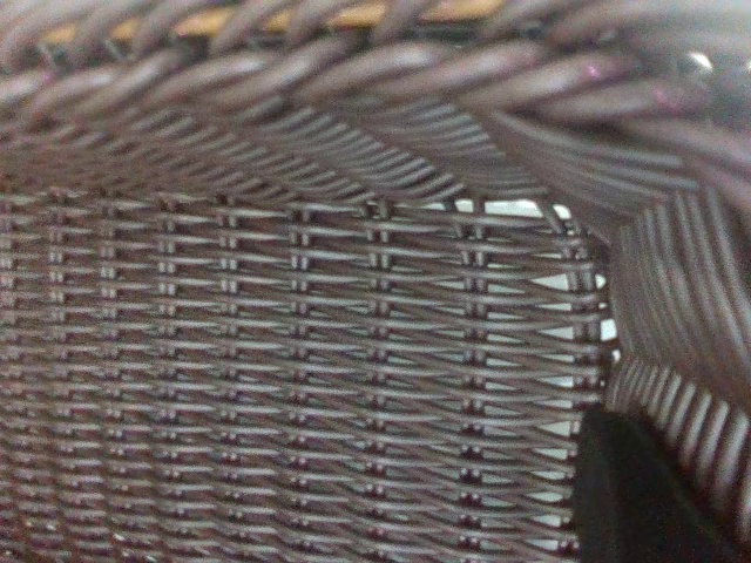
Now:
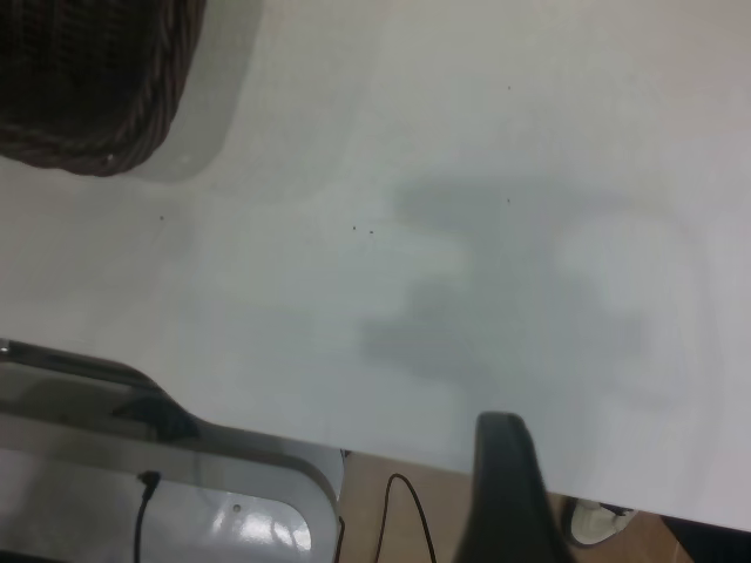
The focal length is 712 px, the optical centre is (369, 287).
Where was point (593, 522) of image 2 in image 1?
out of view
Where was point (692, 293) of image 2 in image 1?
out of view
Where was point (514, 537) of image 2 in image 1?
on the gripper
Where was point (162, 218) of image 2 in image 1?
out of view
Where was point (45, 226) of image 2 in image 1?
out of view
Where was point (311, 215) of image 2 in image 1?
out of view
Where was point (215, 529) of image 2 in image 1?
out of view
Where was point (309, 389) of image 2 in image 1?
out of view
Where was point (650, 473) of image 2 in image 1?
out of view
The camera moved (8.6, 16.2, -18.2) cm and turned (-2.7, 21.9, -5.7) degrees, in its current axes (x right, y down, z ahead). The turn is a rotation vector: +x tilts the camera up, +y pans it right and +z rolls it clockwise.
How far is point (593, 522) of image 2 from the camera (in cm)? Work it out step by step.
In image 1: out of view, so can't triangulate
Depth ~ 139.2 cm
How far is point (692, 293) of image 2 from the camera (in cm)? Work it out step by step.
In image 1: out of view, so can't triangulate
Depth ~ 40.2 cm
